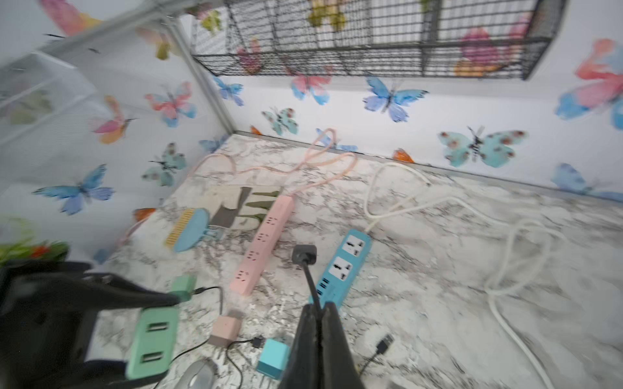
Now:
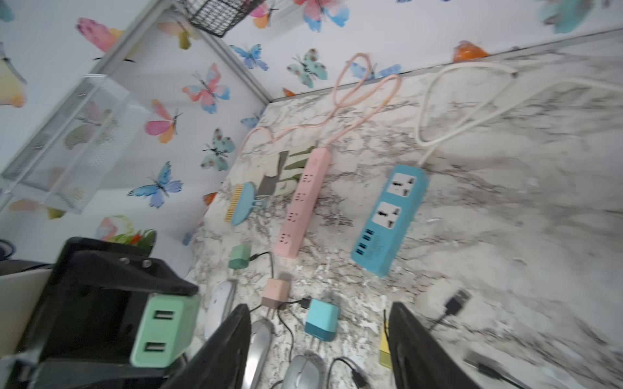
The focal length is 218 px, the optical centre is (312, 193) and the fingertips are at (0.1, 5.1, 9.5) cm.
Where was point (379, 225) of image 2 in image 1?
[334, 276]
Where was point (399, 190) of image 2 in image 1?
[351, 249]
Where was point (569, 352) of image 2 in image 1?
[447, 379]
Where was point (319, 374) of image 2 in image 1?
out of view
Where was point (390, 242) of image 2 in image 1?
[341, 292]
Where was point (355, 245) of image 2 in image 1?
[312, 291]
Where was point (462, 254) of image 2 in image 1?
[390, 306]
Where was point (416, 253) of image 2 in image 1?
[358, 302]
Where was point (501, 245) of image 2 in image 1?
[414, 302]
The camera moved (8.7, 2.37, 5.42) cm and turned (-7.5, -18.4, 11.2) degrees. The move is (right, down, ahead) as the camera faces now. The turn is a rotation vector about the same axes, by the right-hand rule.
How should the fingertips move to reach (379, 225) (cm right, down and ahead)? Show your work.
Same point in image 1: (334, 276)
Lens distortion: small
Corrected for the turn = (334, 276) rotated by (7.5, 18.4, -11.2) degrees = (421, 238)
Disparity in x = 421 − 379 = 42 px
Pixels from centre = 421 − 312 = 109 px
Depth = (focal length × move right − pixels from centre × move ahead) / disparity = (218 × 8.7 − 109 × 5.42) / 42 = (1896.6 − 590.78) / 42 = 1305.82 / 42 = 31.1 cm
Right of the camera ≈ 9.5 cm
Down from the camera ≈ 4.3 cm
Offset = (right, down, depth) − fingertips = (9.5, 4.3, 31.1) − (0.1, 5.1, 9.5) = (9.4, -0.8, 21.6) cm
Between the fingers? no
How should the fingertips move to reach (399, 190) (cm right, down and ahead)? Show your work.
Same point in image 1: (351, 249)
Lens distortion: small
Corrected for the turn = (351, 249) rotated by (7.5, 18.4, -11.2) degrees = (437, 208)
Disparity in x = 437 − 399 = 38 px
Pixels from centre = 437 − 312 = 125 px
Depth = (focal length × move right − pixels from centre × move ahead) / disparity = (218 × 8.7 − 125 × 5.42) / 38 = (1896.6 − 677.5) / 38 = 1219.1 / 38 = 32.1 cm
Right of the camera = (x − centre x) × depth / focal length = (399 − 312) × 32.1 / 218 = 12.8 cm
Down from the camera = (y − centre y) × depth / focal length = (190 − 193) × 32.1 / 218 = -0.4 cm
Offset = (right, down, depth) − fingertips = (12.8, -0.4, 32.1) − (0.1, 5.1, 9.5) = (12.7, -5.5, 22.6) cm
Between the fingers? no
